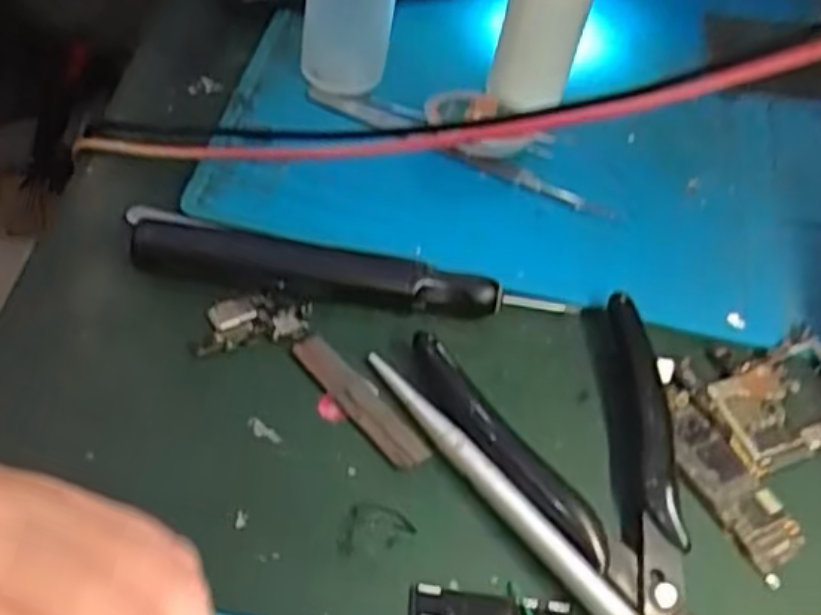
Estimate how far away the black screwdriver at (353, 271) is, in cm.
30.9
